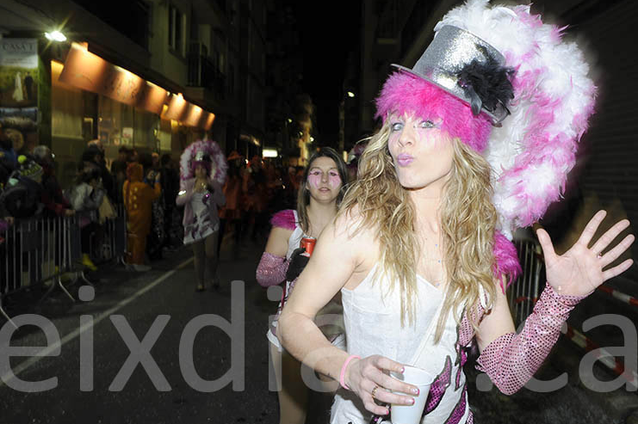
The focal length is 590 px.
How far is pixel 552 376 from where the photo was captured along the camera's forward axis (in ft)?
18.0

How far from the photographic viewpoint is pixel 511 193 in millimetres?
2100

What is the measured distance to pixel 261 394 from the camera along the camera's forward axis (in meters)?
4.97

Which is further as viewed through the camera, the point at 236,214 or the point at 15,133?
the point at 236,214

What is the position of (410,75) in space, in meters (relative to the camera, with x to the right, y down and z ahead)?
(0.32, -0.48, 2.02)

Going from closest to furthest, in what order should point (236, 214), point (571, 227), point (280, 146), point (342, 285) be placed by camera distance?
1. point (342, 285)
2. point (571, 227)
3. point (236, 214)
4. point (280, 146)

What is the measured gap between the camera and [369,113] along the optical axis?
126 feet

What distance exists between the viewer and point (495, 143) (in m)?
2.17

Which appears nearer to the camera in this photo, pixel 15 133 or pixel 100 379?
pixel 100 379

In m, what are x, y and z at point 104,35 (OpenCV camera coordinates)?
(-5.15, -4.25, 14.27)

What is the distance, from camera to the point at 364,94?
42771mm

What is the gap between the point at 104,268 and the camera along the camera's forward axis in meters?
10.5

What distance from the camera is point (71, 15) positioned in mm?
12361

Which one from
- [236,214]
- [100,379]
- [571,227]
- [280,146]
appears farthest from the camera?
[280,146]

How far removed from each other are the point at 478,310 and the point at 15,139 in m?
8.88

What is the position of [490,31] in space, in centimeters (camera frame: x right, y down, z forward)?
(58, -61, 195)

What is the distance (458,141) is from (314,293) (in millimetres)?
717

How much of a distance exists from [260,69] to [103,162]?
38876mm

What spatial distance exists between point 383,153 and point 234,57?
3532 centimetres

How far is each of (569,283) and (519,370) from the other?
1.10ft

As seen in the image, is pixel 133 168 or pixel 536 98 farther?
pixel 133 168

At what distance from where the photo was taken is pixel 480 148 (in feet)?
6.69

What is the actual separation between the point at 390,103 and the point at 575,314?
6529 millimetres
